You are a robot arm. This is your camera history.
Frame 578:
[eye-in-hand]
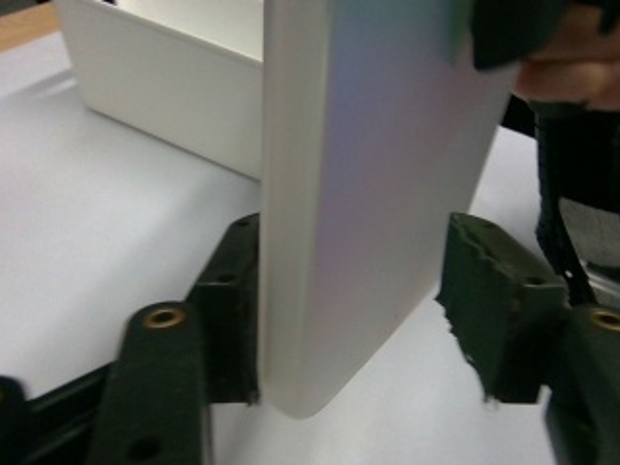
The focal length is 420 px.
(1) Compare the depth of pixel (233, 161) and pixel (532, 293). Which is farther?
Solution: pixel (233, 161)
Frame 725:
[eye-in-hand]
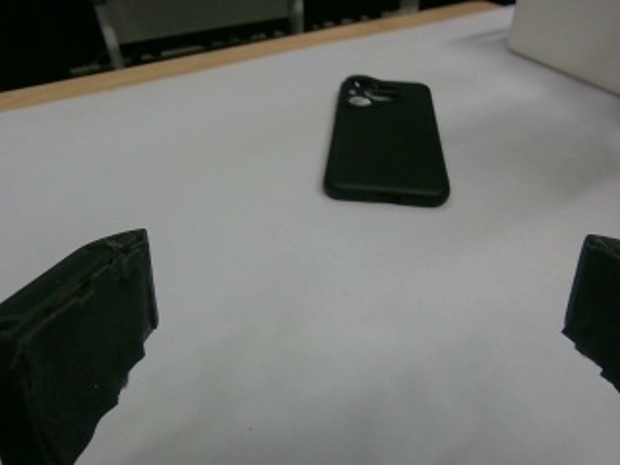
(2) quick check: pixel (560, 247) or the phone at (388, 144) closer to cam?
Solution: pixel (560, 247)
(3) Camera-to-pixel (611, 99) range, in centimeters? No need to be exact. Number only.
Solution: 36
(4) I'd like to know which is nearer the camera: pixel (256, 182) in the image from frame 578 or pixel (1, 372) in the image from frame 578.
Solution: pixel (1, 372) in the image from frame 578
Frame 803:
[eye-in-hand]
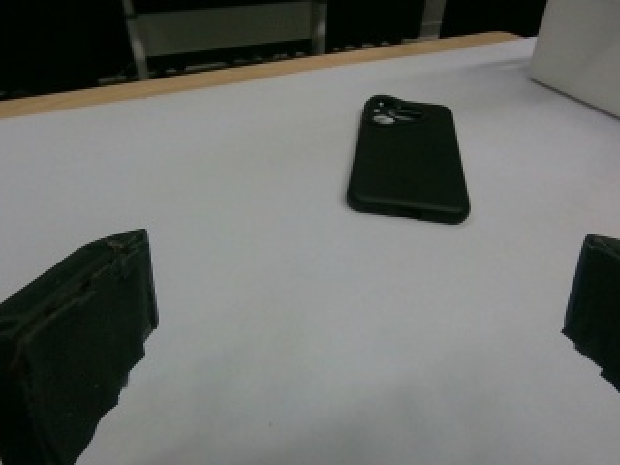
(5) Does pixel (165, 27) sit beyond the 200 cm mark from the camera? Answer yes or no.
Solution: No.
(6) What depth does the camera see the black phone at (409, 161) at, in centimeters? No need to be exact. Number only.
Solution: 29
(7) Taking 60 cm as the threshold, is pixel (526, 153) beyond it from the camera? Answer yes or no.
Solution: No.
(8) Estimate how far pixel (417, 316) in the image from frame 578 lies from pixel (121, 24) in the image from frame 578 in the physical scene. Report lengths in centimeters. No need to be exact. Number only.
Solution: 26
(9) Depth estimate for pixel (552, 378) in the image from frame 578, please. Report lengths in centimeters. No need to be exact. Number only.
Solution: 7
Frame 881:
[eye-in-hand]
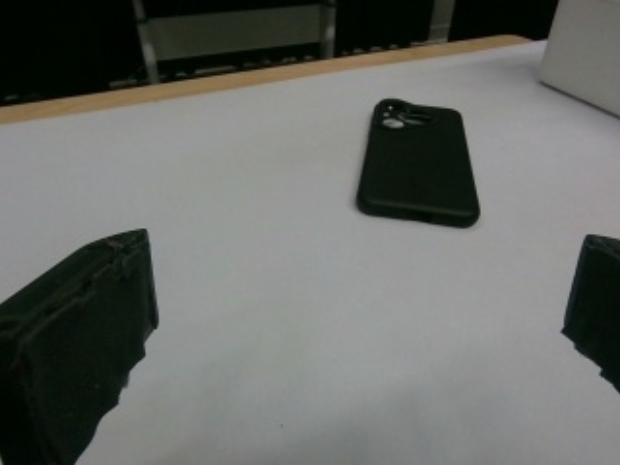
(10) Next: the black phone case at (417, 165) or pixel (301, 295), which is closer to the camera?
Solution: pixel (301, 295)
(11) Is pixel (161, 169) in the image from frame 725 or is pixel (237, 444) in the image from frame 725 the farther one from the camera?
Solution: pixel (161, 169) in the image from frame 725
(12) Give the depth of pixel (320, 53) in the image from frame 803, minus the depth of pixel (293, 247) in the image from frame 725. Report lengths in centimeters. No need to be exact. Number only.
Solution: 161
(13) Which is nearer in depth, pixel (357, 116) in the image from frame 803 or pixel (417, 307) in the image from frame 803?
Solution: pixel (417, 307) in the image from frame 803
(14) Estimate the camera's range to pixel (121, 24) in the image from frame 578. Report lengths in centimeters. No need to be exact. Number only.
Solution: 27
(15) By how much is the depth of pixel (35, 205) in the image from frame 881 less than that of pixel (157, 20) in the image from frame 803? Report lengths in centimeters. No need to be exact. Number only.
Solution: 127
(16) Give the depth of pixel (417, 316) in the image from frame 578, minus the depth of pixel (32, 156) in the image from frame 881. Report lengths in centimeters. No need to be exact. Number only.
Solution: -6
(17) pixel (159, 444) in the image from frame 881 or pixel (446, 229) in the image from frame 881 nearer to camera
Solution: pixel (159, 444) in the image from frame 881
